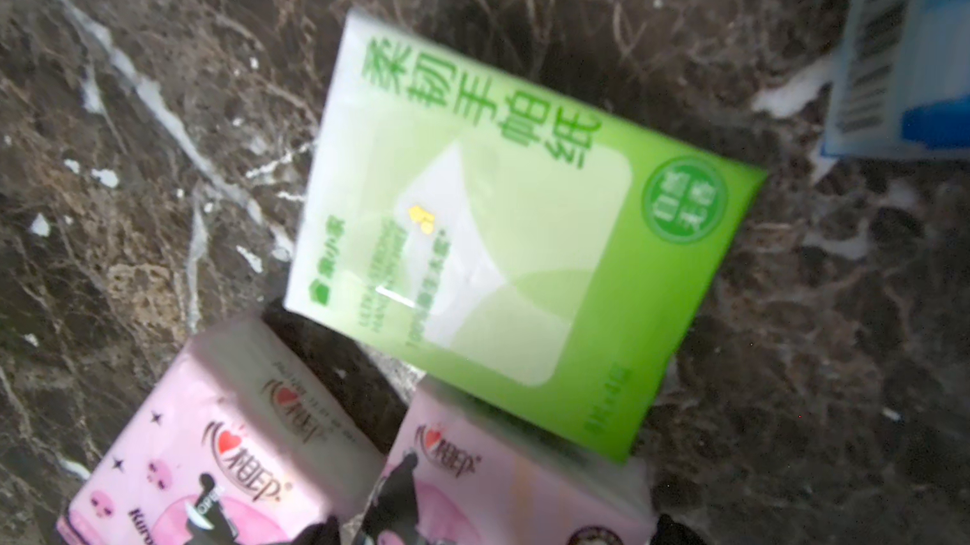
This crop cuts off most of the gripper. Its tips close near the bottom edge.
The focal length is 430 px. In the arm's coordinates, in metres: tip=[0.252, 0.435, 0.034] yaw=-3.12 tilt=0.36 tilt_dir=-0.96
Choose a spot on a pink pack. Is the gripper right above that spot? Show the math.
Pink pack: at (481, 484)
Going straight down, the gripper lands at: (493, 538)
Gap right in the image ~ -0.001 m
Gap up in the image ~ 0.018 m
Image right, in the arm's axes = (cos(yaw), sin(yaw)) = (cos(-3.12), sin(-3.12)) = (-1.000, -0.022)
Image up, in the arm's axes = (-sin(yaw), cos(yaw)) = (0.022, -1.000)
Move = gap right * image right + gap up * image up = -0.001 * (-1.000, -0.022) + 0.018 * (0.022, -1.000) = (0.001, -0.018) m
Target = tip + move = (0.252, 0.435) + (0.001, -0.018) = (0.253, 0.417) m
Length of the move = sqrt(0.001**2 + (-0.018)**2) = 0.018 m
Lined up (within 0.02 m)? 0.018 < 0.02, so yes
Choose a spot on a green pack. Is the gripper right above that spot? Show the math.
Green pack: at (513, 235)
Going straight down, the gripper lands at: (493, 538)
Gap right in the image ~ 0.005 m
Gap up in the image ~ 0.062 m
Image right, in the arm's axes = (cos(yaw), sin(yaw)) = (cos(-3.12), sin(-3.12)) = (-1.000, -0.022)
Image up, in the arm's axes = (-sin(yaw), cos(yaw)) = (0.022, -1.000)
Move = gap right * image right + gap up * image up = 0.005 * (-1.000, -0.022) + 0.062 * (0.022, -1.000) = (-0.004, -0.062) m
Target = tip + move = (0.252, 0.435) + (-0.004, -0.062) = (0.248, 0.373) m
Length of the move = sqrt((-0.004)**2 + (-0.062)**2) = 0.062 m
Lined up (within 0.02 m)? 0.062 >= 0.02, so no
